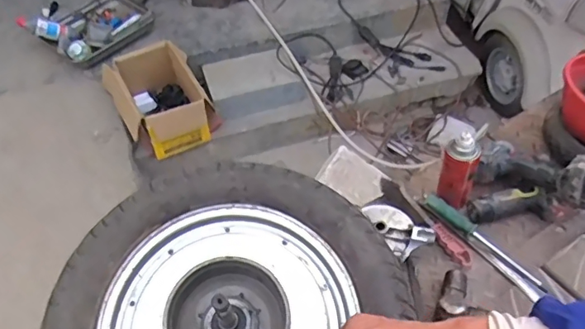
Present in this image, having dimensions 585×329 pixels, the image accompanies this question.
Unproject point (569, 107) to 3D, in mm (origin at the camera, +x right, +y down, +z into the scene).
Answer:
(555, -113, 1030)

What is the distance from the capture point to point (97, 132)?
1.71m

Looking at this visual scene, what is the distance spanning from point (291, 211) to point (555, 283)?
1226 mm

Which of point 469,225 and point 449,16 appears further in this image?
point 449,16

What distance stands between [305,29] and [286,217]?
153.4 cm

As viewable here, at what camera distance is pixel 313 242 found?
582mm

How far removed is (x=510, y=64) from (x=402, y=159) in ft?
1.94

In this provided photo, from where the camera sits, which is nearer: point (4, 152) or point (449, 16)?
point (4, 152)

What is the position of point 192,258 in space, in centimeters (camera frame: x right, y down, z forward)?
(-11.2, 10.5, 57.6)

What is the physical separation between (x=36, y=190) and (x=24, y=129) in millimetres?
239

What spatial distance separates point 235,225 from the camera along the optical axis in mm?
595

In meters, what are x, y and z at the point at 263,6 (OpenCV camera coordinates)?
(-0.114, -0.630, 2.050)

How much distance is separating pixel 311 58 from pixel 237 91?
0.37 meters

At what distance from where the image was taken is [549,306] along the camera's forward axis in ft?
1.31

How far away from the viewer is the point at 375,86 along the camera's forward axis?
6.458 feet

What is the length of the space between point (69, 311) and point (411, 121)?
169.3cm

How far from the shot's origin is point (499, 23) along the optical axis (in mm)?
2003

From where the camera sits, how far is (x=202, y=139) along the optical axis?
171.4 centimetres

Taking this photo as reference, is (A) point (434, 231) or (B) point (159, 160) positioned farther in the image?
(B) point (159, 160)

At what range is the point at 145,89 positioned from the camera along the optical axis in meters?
1.84

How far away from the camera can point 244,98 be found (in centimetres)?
173.9

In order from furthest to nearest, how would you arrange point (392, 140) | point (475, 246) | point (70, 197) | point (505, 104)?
point (505, 104)
point (392, 140)
point (70, 197)
point (475, 246)

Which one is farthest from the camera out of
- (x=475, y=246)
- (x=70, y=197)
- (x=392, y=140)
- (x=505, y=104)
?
(x=505, y=104)
